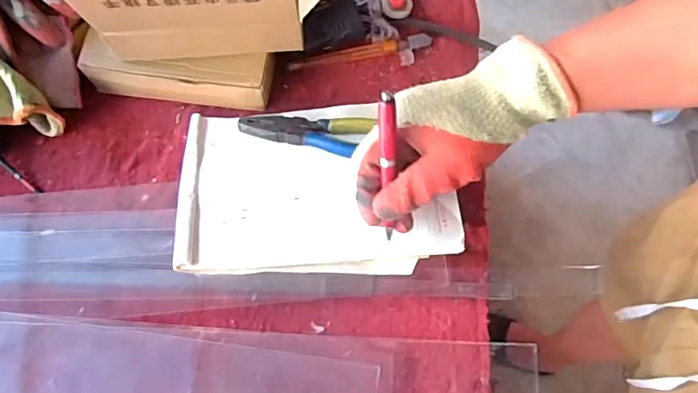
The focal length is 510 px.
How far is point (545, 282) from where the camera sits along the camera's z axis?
4.065 ft

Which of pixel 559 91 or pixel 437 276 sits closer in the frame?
pixel 559 91

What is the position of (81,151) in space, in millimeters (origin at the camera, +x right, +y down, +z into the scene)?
(-280, -47, 527)

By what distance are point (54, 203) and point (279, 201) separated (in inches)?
8.68

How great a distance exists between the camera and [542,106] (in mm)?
387

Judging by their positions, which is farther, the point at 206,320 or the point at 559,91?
the point at 206,320

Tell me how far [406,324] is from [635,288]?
35.4cm

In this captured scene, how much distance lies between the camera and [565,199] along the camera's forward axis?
4.451ft

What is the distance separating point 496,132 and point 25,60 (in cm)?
47.3

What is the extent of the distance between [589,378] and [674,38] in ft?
3.598

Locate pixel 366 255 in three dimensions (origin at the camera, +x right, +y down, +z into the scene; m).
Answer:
(0.016, 0.054, 0.463)

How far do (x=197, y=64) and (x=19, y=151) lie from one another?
0.691 ft

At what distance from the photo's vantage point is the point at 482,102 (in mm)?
384

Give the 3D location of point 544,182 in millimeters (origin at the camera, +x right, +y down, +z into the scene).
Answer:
(521, -38, 1344)

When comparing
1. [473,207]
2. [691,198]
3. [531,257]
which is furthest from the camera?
[531,257]

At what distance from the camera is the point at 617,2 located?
1.695m

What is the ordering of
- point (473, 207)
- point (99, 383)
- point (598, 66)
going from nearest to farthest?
point (598, 66) < point (99, 383) < point (473, 207)

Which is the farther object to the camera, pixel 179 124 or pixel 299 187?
pixel 179 124

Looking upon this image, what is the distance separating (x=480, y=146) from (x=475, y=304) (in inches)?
6.57

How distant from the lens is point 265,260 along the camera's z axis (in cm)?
45.5

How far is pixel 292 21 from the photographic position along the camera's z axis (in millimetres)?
464

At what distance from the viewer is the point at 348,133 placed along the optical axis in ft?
1.711

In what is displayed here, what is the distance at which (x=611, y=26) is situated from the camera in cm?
37.5
